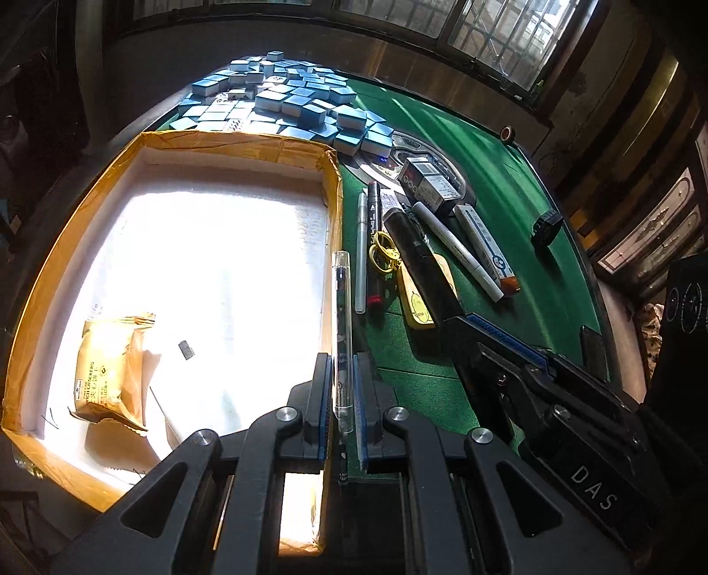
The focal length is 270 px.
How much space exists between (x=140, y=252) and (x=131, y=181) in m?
0.106

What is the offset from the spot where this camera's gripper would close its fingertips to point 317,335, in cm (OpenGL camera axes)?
(-1.6, 0.3, -6.0)

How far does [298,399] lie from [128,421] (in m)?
0.113

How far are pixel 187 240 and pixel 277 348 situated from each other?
120mm

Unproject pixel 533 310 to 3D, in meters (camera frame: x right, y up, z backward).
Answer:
(0.244, -0.025, -0.281)

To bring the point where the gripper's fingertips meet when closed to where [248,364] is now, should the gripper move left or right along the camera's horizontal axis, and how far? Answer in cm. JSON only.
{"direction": "left", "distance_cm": 6.0}

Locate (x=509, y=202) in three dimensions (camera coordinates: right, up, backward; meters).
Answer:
(0.305, 0.159, -0.405)

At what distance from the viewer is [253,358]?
17.2 cm

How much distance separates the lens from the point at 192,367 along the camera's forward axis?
0.132m

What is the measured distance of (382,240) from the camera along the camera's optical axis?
0.791 ft

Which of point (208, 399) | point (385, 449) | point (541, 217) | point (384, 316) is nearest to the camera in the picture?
point (385, 449)

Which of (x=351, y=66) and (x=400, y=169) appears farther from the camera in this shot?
(x=351, y=66)

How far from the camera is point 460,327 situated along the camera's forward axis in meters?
0.113

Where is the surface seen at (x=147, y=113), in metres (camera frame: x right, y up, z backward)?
(-0.332, 0.306, -0.303)

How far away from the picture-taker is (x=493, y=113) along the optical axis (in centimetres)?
108.6

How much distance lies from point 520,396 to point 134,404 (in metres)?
0.198

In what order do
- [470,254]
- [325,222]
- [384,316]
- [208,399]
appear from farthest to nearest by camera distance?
[470,254] → [325,222] → [384,316] → [208,399]

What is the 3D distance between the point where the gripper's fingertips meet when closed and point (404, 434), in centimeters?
6.3

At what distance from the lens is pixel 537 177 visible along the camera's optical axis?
1.784 ft

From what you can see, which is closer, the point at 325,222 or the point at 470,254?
the point at 325,222

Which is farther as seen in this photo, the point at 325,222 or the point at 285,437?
the point at 325,222

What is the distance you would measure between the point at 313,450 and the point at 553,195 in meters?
0.761

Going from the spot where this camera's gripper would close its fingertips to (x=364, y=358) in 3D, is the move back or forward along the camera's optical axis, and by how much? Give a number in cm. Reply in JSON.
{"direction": "back", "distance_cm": 1.9}

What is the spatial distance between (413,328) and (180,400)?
0.183 m

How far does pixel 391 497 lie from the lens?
0.143 metres

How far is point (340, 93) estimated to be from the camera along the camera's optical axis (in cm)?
37.0

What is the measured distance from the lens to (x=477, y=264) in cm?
26.7
